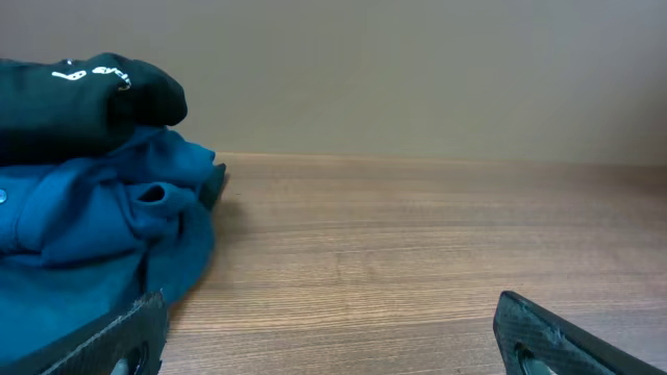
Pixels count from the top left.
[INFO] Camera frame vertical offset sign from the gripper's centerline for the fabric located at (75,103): Up
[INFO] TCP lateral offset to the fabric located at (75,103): 18 centimetres left
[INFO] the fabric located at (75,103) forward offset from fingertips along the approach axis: 17 centimetres
